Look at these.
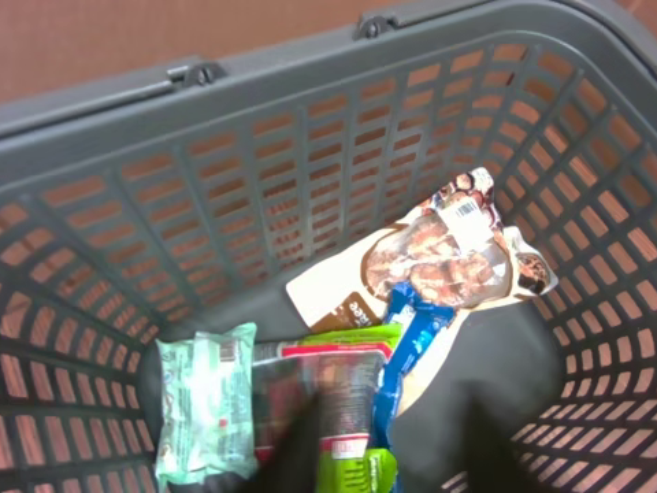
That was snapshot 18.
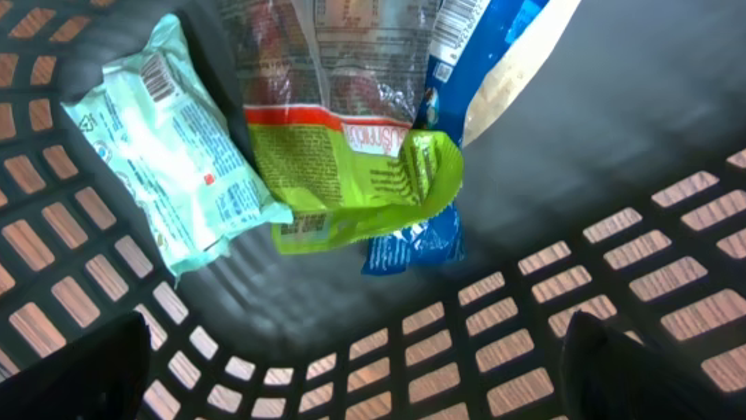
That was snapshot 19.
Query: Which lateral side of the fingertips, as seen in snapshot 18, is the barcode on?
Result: Left
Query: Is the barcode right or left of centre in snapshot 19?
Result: Left
